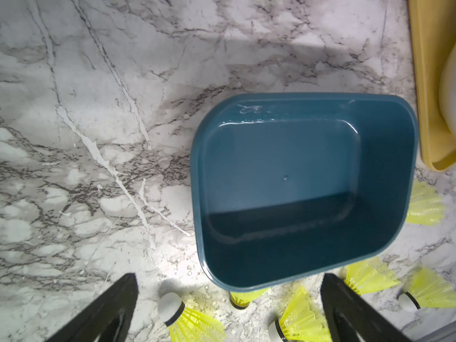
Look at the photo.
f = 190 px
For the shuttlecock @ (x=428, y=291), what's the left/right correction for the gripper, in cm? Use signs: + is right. +35.2
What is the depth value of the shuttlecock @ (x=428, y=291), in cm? 33.0
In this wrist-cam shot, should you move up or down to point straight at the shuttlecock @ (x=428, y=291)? down
